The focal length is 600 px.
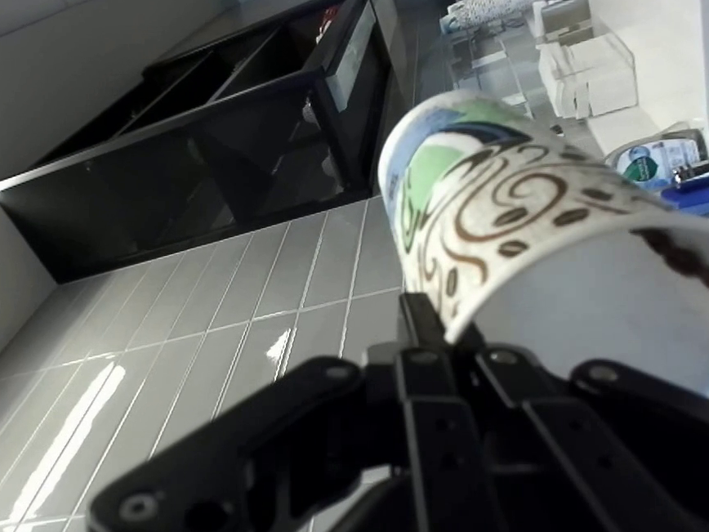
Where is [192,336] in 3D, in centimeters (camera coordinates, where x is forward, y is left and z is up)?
(122.4, 33.7, -14.6)

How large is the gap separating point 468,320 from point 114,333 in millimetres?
1368

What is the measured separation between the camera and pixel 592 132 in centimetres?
131.3

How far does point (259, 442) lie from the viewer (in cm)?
9.8

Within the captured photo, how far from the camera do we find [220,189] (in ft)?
4.997

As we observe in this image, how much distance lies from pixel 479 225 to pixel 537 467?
0.068 metres

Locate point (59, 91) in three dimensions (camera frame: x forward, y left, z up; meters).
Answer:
(1.964, 0.993, 0.585)

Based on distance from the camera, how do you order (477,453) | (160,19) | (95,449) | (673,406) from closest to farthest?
(477,453) → (673,406) → (95,449) → (160,19)

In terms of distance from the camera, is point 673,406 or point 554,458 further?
point 673,406

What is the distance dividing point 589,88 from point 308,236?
2.280ft

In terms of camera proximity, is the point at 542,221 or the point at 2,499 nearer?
the point at 542,221

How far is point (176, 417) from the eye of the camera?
101.5 centimetres

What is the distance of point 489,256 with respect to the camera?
5.56 inches

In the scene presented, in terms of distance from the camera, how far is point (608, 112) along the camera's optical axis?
134.2cm

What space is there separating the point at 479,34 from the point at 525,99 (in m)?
0.890

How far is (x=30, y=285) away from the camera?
65.05 inches

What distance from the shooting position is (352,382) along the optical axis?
0.382ft

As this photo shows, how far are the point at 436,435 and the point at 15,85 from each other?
2.072 metres

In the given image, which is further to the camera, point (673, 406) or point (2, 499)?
point (2, 499)

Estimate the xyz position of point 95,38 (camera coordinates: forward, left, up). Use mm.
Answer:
(2237, 986, 870)

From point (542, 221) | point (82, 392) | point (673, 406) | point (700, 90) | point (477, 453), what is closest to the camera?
point (477, 453)

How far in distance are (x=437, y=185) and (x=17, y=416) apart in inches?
51.88

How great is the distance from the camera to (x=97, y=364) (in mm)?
1273
